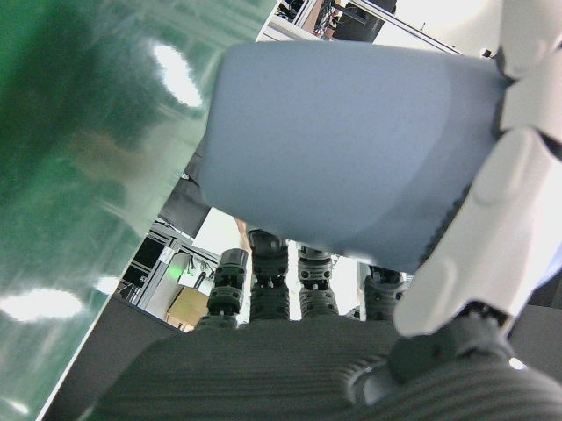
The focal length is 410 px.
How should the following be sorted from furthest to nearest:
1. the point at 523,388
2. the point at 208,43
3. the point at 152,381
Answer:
the point at 208,43 → the point at 152,381 → the point at 523,388

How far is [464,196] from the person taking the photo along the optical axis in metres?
0.095

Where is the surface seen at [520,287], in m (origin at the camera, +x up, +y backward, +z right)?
(-0.013, -0.071, 0.042)

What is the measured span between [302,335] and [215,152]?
0.179 ft

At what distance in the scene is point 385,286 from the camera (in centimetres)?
16.9

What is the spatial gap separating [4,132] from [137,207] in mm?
122

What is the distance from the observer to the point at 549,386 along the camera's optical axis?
0.219 feet

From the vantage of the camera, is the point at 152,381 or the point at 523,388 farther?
the point at 152,381

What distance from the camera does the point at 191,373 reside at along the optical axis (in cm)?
8.7

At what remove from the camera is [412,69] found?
0.318 ft

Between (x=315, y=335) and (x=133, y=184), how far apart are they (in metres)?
0.129

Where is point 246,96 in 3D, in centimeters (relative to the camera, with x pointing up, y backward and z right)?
(3.0, -10.6, -0.9)

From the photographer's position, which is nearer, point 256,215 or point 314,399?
point 314,399

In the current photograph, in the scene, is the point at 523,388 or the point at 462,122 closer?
the point at 523,388

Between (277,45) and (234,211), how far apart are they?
0.164 ft

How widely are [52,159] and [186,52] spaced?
8.0 cm

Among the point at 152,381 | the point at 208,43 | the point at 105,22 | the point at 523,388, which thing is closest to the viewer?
the point at 523,388

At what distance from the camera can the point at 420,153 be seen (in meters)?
0.094

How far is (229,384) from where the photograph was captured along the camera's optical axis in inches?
3.25

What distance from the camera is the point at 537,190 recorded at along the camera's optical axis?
7.1 cm

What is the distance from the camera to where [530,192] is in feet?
0.234

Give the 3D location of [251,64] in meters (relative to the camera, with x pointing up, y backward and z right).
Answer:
(0.039, -0.107, -0.008)
